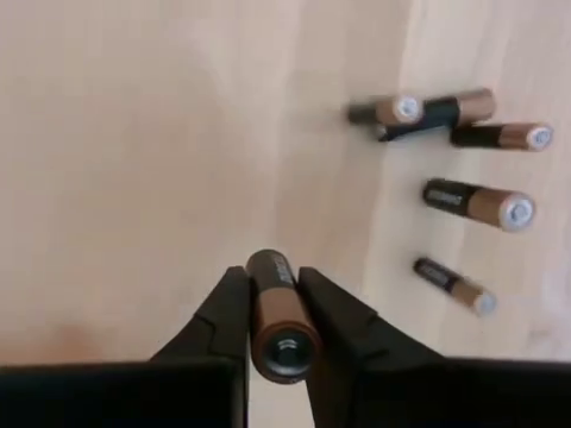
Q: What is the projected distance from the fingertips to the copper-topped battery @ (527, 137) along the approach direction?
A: About 34 millimeters, forward only.
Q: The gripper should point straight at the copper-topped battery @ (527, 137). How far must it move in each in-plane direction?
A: 87 millimeters to the right and 36 millimeters up.
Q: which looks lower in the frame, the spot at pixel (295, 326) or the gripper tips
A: In the frame, the spot at pixel (295, 326) appears lower than the gripper tips.
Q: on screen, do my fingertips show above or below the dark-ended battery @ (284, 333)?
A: In the picture, the fingertips are above the dark-ended battery @ (284, 333).
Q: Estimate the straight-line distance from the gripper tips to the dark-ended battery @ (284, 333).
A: roughly 36 millimeters
